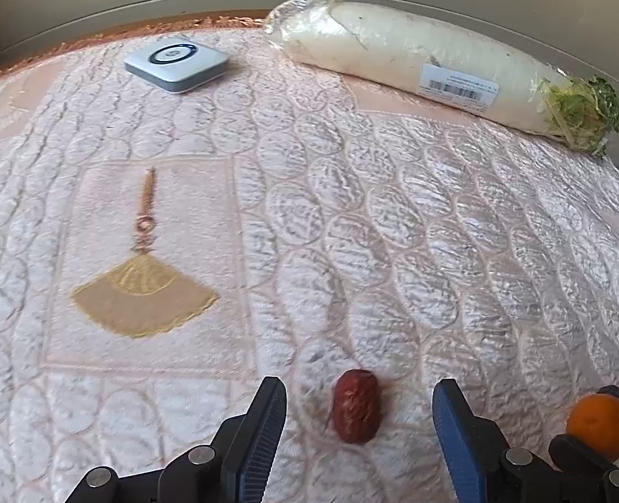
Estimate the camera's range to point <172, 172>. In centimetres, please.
20.3 cm
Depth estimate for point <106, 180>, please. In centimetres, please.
19.6 cm
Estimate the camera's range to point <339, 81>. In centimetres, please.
27.1 cm
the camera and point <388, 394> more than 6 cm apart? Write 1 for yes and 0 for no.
1
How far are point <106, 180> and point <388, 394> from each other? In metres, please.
0.199 m
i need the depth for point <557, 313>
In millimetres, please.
168 mm
